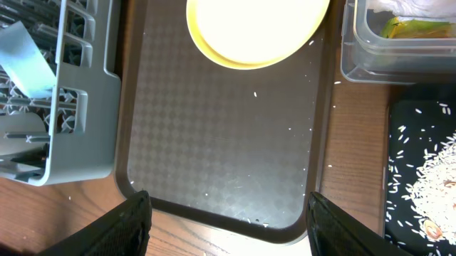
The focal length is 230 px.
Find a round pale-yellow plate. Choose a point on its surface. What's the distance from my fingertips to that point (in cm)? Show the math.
Where the fingertips would meet: pixel (225, 211), depth ≈ 9.5 cm
Round pale-yellow plate: pixel (249, 32), depth ≈ 30.6 cm
Ahead = object depth − fingertip depth = 30.6 − 9.5 = 21.1 cm
Right of the fingertips ≈ 3.2 cm
Down from the fingertips ≈ -16.1 cm
Total distance = √(ahead² + right² + down²) = √(21.1² + 3.2² + (-16.1)²) = 26.7 cm
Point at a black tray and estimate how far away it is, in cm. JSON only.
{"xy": [221, 146], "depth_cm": 31.8}
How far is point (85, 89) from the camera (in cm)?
33.0
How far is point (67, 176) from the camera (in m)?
0.32
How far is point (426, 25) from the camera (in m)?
0.21
